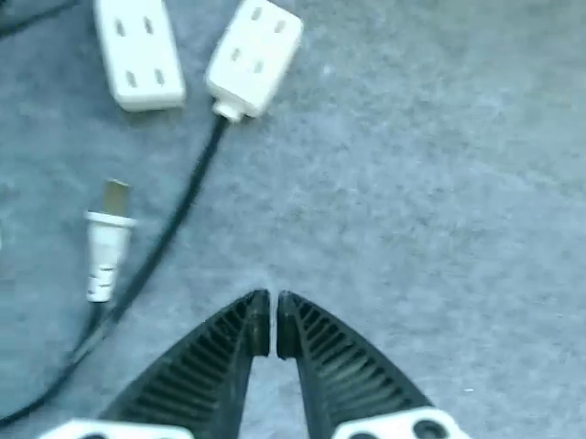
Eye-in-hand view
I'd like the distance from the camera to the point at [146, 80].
Somewhere near 173 millimeters.

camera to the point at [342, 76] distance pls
200 millimeters.

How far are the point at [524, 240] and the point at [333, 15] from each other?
Best guess: 146 millimeters.

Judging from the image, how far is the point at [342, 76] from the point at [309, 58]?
Close to 18 millimeters.

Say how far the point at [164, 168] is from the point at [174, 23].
Just about 67 millimeters.

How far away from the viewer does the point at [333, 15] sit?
Its depth is about 201 millimeters.

